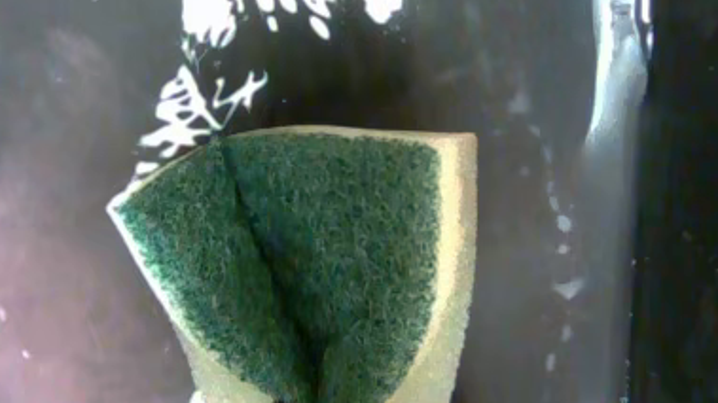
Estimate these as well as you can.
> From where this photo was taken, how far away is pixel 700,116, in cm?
Seen from the camera, pixel 700,116 lies at a depth of 10.7 centimeters.
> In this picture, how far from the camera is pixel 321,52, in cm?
Pixel 321,52 sits 11.3 centimeters from the camera.
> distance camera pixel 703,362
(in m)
The z-distance from the camera to pixel 703,362 is 0.110 meters.
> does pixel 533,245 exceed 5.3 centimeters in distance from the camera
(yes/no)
yes
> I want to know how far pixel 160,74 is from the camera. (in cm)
From where the picture was taken, pixel 160,74 is about 11.2 centimeters away.
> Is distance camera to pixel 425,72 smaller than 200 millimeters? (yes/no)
yes
